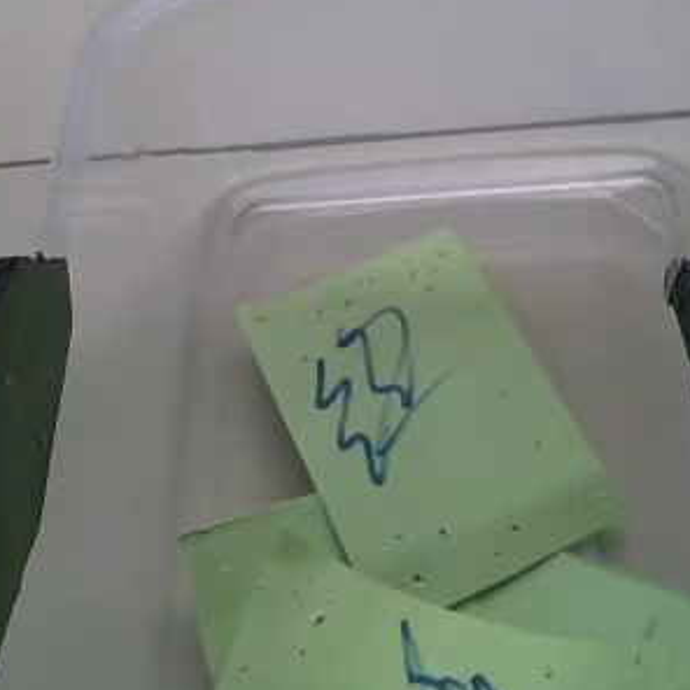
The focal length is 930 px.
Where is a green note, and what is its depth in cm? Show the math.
Position in the image: (425, 418)
Opposite edges: (361, 267), (505, 577)
Span in the image = √((505 − 361)² + (577 − 267)²) = 342 px
Actual span ≈ 6.8 cm
Distance = focal length × actual span / span in the image = 930 × 6.8 / 342 = 18.5 cm
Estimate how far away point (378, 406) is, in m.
0.180
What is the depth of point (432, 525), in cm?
16.7
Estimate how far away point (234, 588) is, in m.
0.166
